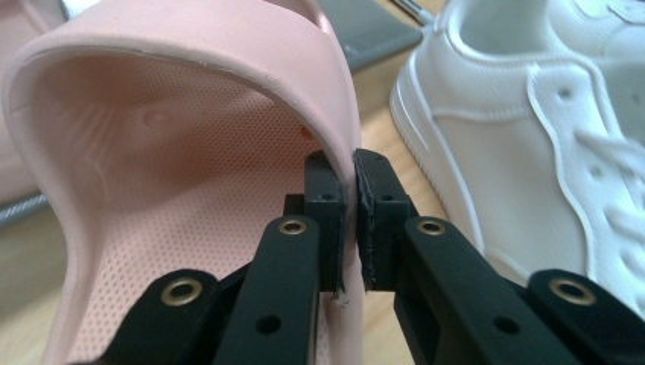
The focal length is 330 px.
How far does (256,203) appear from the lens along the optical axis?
16.3cm

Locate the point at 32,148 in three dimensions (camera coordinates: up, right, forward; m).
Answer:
(0.010, -0.086, 0.098)

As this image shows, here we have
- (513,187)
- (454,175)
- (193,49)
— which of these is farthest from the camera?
(454,175)

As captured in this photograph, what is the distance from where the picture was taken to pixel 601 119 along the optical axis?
0.119 m

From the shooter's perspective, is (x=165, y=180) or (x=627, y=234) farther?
(x=165, y=180)

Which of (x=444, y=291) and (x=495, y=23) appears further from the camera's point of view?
(x=495, y=23)

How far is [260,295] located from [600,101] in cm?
13.8

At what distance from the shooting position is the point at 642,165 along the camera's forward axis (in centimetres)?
11.5

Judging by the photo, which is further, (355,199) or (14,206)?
(14,206)

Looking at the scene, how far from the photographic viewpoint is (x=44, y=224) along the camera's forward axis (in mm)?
159

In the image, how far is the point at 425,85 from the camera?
199 mm

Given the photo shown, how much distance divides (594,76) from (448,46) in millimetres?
72

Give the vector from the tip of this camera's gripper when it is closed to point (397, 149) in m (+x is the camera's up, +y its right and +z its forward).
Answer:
(0.024, 0.041, 0.114)

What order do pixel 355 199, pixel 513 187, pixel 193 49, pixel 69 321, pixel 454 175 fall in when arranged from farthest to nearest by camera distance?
pixel 454 175 > pixel 513 187 > pixel 69 321 > pixel 355 199 > pixel 193 49

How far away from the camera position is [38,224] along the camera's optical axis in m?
0.159

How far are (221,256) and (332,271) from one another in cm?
8.2

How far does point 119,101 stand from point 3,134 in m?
0.061

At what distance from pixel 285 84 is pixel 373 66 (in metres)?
0.203

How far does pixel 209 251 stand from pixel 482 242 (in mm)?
130

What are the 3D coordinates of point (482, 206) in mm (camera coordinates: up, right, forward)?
(-12, 79, 163)

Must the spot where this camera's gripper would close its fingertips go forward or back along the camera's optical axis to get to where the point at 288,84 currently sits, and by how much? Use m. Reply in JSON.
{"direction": "back", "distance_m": 0.027}

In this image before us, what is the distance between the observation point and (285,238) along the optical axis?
0.072 metres

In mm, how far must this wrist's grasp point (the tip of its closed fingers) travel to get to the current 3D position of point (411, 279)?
42

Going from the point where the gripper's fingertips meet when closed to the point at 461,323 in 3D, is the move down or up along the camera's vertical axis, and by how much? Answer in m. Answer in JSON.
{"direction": "down", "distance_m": 0.020}

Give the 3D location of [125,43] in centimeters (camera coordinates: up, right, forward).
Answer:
(3.3, -4.7, 7.8)

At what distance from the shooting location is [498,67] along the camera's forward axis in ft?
0.476

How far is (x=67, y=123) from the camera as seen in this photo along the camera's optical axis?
0.108 meters
